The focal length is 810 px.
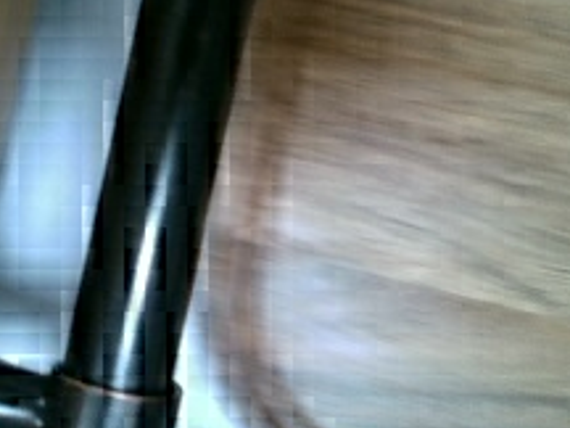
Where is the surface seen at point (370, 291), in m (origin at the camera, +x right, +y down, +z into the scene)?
(0.023, 0.021, 0.227)

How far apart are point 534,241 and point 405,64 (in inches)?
2.31

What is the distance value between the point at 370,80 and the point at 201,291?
0.244 feet

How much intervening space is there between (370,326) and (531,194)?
5.6cm

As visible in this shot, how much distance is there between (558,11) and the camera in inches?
9.03

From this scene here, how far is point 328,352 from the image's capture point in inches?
8.91

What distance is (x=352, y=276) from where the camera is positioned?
0.227 metres

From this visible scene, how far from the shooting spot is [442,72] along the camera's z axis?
22.8 centimetres

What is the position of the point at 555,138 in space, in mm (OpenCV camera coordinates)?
(72, -21, 229)

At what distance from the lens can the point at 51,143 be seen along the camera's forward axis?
222 mm

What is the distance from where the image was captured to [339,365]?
22.6 centimetres

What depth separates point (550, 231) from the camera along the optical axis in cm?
22.9

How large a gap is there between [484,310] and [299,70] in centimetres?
8.2

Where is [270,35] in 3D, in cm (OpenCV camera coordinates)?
(-0.4, -4.9, 22.5)

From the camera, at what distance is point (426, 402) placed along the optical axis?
0.747ft

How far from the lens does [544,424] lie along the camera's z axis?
23.0 cm

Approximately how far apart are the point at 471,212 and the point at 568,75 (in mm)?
45

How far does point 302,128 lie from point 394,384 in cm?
7.4
